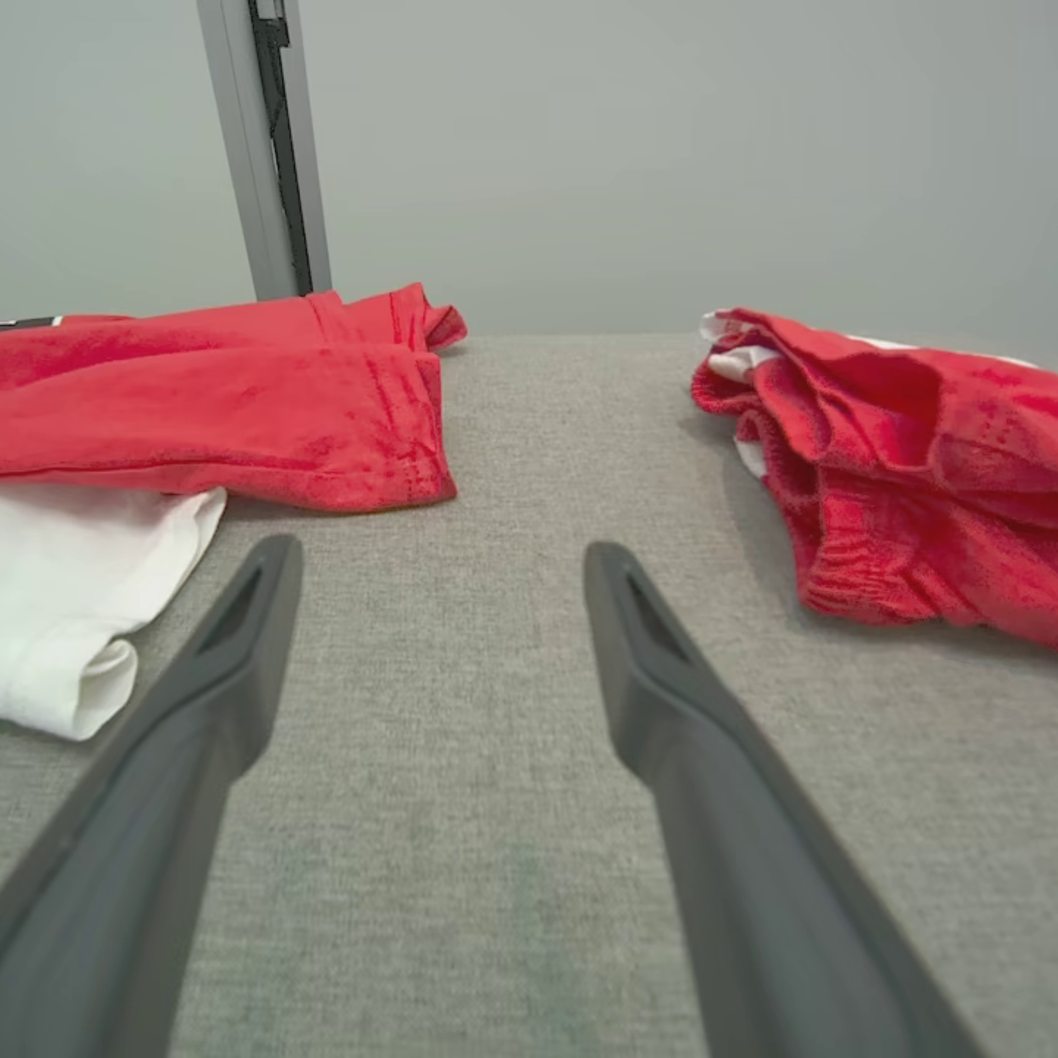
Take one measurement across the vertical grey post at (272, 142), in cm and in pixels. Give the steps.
Real size ≈ 7.1 cm
Edges: (227, 151), (312, 135)
Size in pixels = √((312 - 227)² + (151 - 135)²) = 86 px
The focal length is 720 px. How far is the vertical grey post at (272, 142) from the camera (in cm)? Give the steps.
Distance from the camera = focal length · real size / size in pixels = 720 · 7.1 / 86 = 59.4 cm
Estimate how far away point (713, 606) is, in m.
0.202
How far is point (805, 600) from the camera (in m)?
0.189
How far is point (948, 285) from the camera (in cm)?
62.8
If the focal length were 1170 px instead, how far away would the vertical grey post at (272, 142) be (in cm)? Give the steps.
Distance from the camera = focal length · real size / size in pixels = 1170 · 7.1 / 86 = 96.6 cm
